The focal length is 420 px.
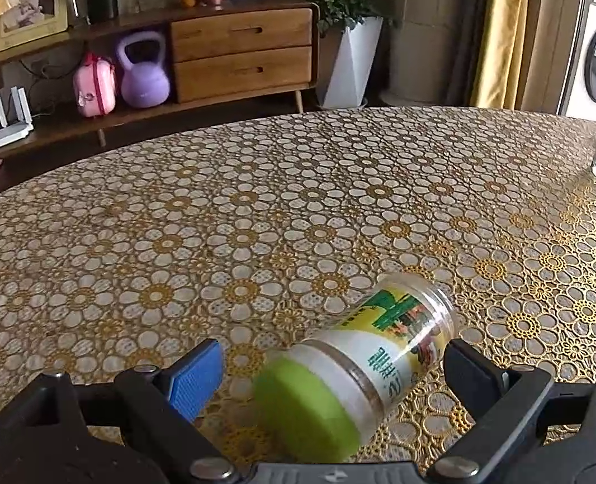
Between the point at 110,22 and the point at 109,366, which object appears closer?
the point at 109,366

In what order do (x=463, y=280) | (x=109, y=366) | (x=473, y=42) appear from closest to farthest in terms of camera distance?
(x=109, y=366)
(x=463, y=280)
(x=473, y=42)

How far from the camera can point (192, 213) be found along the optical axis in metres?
0.28

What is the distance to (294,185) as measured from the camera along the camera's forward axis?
308mm

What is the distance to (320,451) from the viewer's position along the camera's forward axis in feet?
0.42

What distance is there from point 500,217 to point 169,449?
27.4cm

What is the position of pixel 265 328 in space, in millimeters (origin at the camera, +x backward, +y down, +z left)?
(-204, 42, 16)

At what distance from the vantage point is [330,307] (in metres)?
0.21

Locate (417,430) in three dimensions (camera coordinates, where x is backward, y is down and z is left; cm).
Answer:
(-15.7, 7.8, -4.9)

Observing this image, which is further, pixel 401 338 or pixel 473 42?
pixel 473 42

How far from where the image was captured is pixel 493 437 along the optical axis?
62 millimetres

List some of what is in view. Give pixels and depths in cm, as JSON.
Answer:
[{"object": "green lid", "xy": [308, 406], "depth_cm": 12.5}, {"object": "low wooden sideboard", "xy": [239, 45], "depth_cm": 129.3}, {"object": "gold floral cloth", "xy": [283, 207], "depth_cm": 28.4}]

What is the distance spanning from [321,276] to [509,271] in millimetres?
114

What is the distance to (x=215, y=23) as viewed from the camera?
4.002 ft

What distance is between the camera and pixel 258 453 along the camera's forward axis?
152mm

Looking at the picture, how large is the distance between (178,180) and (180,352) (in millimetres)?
164

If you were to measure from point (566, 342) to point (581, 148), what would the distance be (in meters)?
0.30

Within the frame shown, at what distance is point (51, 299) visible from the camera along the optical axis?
0.22m
